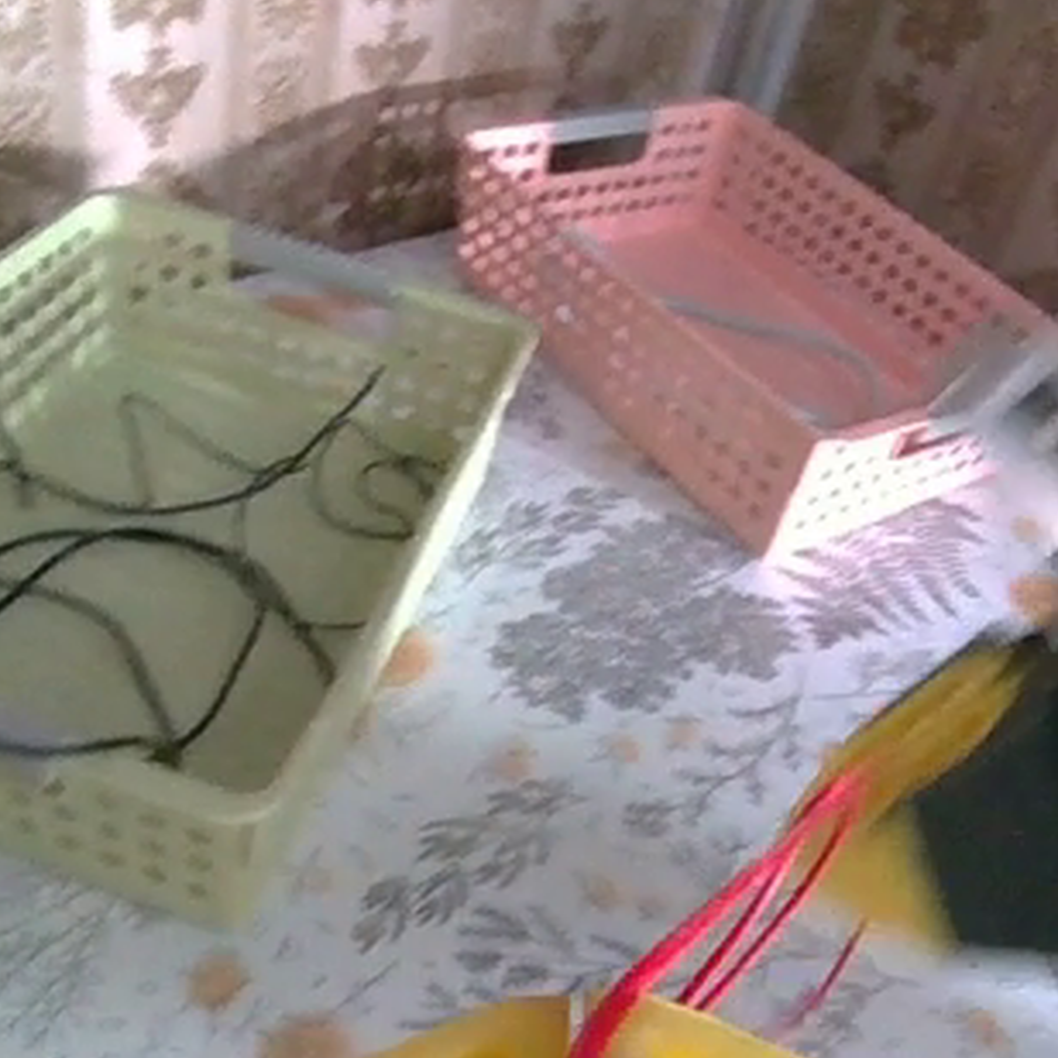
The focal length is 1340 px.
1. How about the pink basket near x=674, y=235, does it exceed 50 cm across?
nope
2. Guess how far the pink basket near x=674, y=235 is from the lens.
84.3 cm
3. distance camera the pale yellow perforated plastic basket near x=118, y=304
61.9 cm
